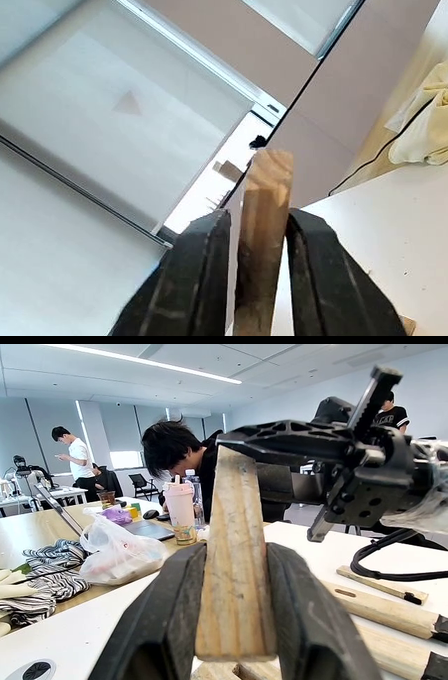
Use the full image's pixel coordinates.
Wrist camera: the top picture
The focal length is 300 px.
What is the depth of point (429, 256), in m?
0.34
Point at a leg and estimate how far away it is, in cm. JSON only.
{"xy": [260, 217], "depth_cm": 8.5}
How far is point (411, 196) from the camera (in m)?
0.45
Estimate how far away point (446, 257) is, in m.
0.32
